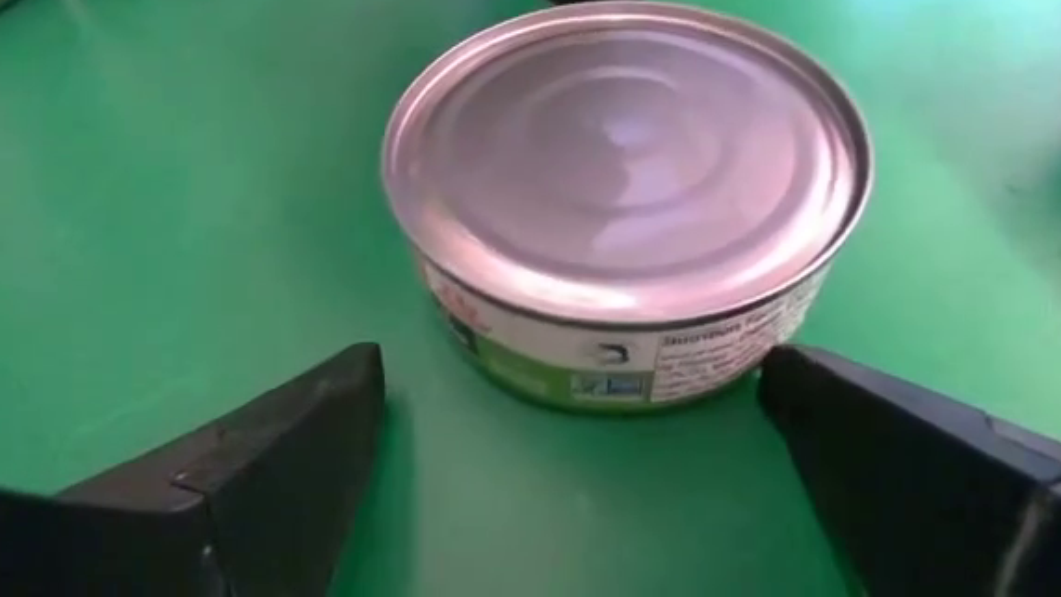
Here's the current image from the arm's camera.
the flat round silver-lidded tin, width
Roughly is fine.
Around 8 cm
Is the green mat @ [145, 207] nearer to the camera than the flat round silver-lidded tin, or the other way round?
The flat round silver-lidded tin
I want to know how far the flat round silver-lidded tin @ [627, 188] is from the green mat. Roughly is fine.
Around 13 cm
